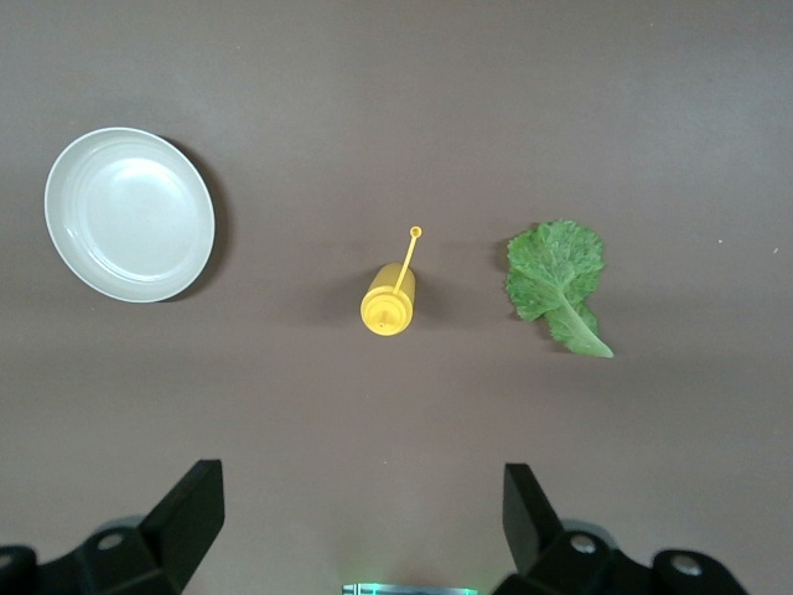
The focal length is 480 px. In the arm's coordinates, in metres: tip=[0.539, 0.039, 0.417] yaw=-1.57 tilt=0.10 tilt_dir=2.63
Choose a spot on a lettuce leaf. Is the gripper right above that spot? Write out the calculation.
Lettuce leaf: pixel (558, 283)
Spot straight below the gripper: (399, 305)
Gap right in the picture ≈ 0.175 m
Gap up in the picture ≈ -0.002 m
Picture right, in the arm's axes = (cos(yaw), sin(yaw)) = (cos(-1.57), sin(-1.57)) = (0.001, -1.000)
Picture up, in the arm's axes = (-sin(yaw), cos(yaw)) = (1.000, 0.001)
Move = gap right × picture right + gap up × picture up = 0.175 × (0.001, -1.000) + (-0.002) × (1.000, 0.001) = (-0.002, -0.175) m
Goal = tip + move = (0.539, 0.039) + (-0.002, -0.175) = (0.537, -0.136) m
Distance to move = √((-0.002)² + (-0.175)²) = 0.175 m
Lined up (within 0.02 m)? 0.175 ≥ 0.02, so no
